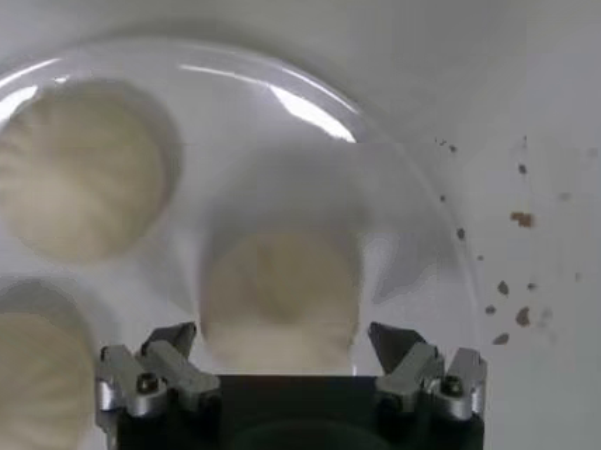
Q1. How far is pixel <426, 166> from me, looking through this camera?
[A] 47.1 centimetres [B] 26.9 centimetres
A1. B

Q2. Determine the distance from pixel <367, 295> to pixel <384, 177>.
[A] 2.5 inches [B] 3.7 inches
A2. A

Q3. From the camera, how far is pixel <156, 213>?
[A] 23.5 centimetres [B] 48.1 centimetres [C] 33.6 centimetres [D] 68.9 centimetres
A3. A

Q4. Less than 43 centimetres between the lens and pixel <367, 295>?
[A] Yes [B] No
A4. A

